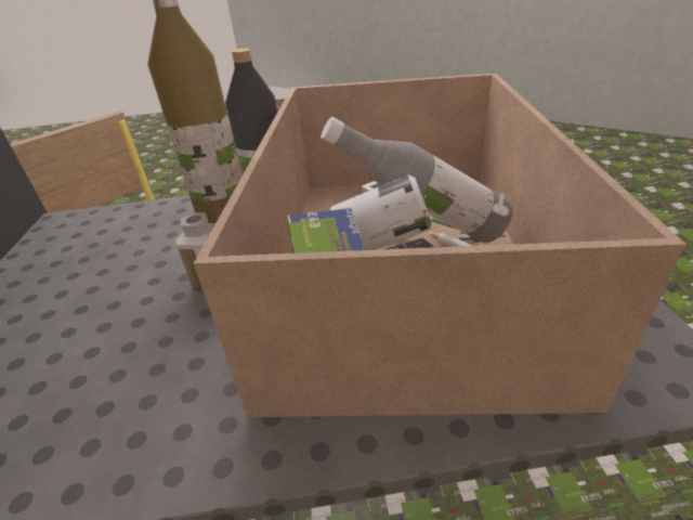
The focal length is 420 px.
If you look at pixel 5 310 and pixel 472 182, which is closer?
pixel 472 182

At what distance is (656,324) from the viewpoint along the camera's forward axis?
0.560 meters

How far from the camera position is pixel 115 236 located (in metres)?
0.856

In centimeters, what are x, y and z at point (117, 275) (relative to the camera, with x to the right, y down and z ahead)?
(-40.1, 2.7, 74.3)

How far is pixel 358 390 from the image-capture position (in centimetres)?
45.5

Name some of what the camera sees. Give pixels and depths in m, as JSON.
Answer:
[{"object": "bottle", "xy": [432, 179], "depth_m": 0.576}, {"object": "jar", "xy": [389, 213], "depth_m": 0.488}, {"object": "nut", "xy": [194, 228], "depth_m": 0.635}]

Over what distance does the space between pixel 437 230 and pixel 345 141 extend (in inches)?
11.87

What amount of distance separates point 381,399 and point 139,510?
0.262 meters

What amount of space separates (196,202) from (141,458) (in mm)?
368

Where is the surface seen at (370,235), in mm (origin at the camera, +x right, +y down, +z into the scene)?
(29, -29, 499)

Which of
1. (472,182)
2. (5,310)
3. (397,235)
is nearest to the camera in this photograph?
(397,235)

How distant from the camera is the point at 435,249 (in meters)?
0.354

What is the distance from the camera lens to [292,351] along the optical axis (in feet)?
1.388

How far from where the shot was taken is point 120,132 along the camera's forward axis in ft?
5.228

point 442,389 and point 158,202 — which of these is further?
point 158,202

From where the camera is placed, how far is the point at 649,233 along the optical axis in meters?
0.365

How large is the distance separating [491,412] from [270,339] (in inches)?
10.11

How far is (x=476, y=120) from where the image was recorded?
867 millimetres
